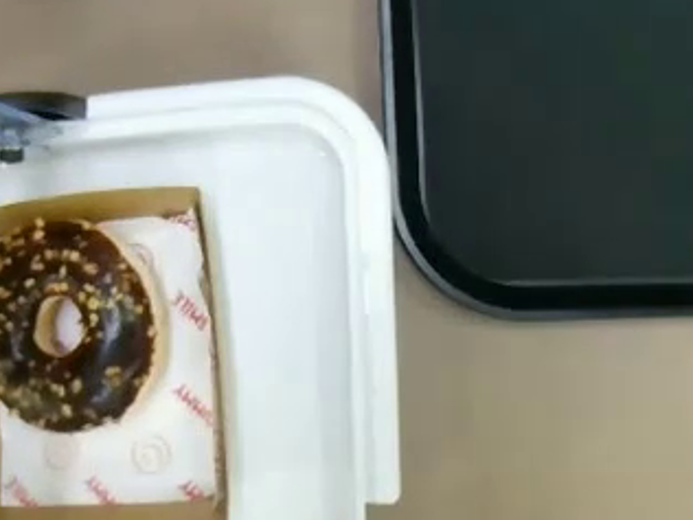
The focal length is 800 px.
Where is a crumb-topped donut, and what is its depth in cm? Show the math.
Position in the image: (49, 277)
Opposite edges: (36, 220), (88, 429)
Size in the image = √((88 − 36)² + (429 − 220)²) = 215 px
True size ≈ 9.3 cm
Depth = focal length × true size / size in the image = 800 × 9.3 / 215 = 34.6 cm
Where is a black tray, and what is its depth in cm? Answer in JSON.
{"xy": [643, 47], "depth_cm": 32.3}
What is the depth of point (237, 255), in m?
0.349
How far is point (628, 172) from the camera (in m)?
0.330
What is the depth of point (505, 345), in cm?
34.3
